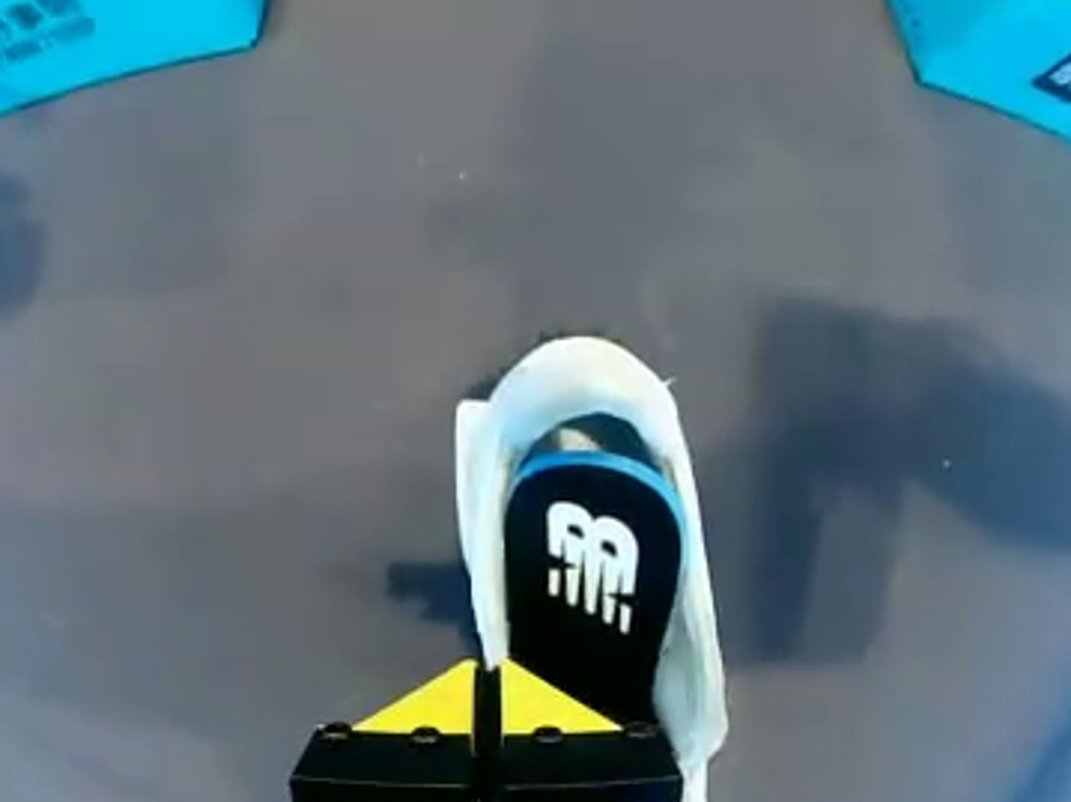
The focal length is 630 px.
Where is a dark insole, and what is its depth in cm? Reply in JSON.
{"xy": [589, 529], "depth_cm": 18.4}
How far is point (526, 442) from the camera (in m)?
0.182
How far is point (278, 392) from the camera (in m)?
0.280
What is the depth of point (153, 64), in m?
0.279
